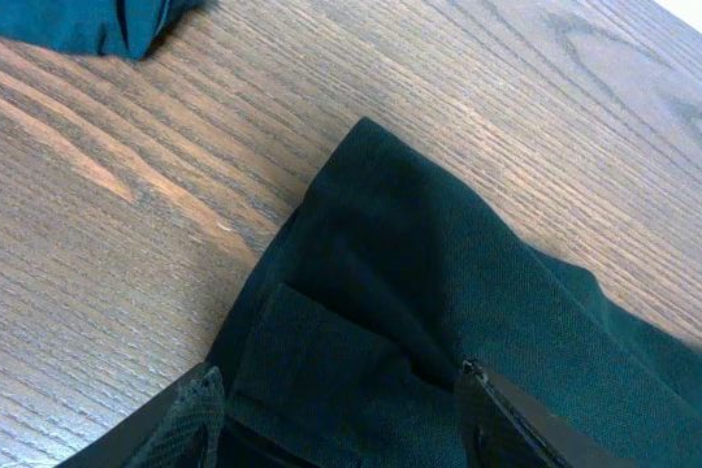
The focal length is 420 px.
Getting the fingertips onto the fabric at x=76, y=26 requires moving 4.2 inches left, 2.9 inches up and 4.6 inches forward.
